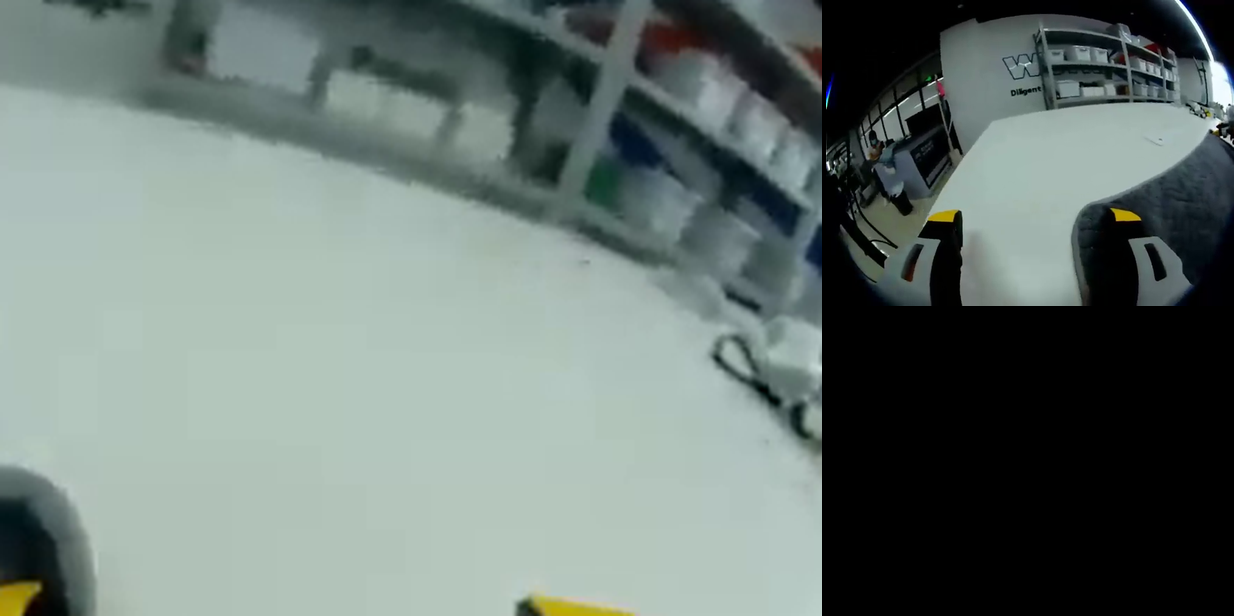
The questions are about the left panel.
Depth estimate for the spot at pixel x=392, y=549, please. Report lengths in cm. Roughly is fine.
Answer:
17
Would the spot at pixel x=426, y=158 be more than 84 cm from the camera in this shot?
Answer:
Yes.
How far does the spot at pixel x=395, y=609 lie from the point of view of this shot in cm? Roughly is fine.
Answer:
15
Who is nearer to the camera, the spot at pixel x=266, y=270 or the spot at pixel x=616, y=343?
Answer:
spot at pixel x=266, y=270
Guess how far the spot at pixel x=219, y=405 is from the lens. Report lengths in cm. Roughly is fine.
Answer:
20
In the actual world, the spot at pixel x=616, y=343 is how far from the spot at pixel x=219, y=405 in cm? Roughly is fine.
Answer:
36
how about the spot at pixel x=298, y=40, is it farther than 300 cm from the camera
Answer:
No.
